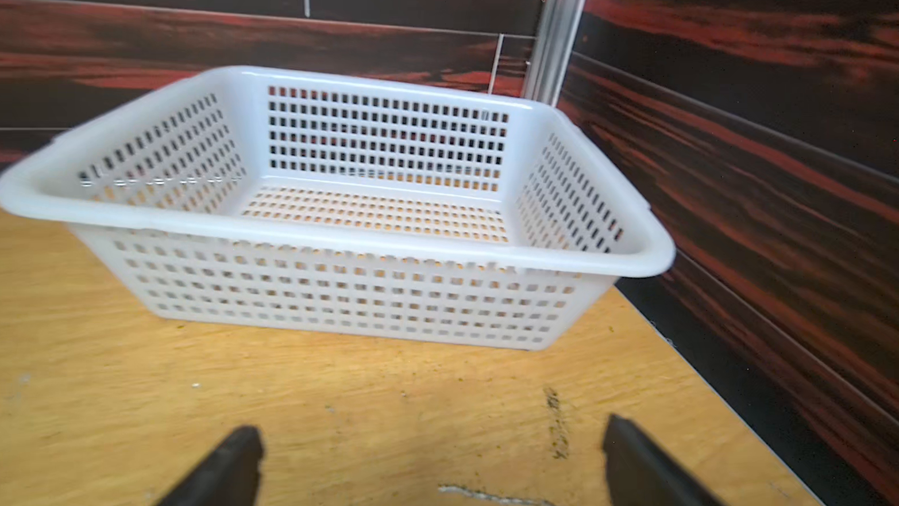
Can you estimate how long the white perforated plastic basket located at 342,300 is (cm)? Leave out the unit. 34.3
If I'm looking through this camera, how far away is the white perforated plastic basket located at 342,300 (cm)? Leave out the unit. 23.0
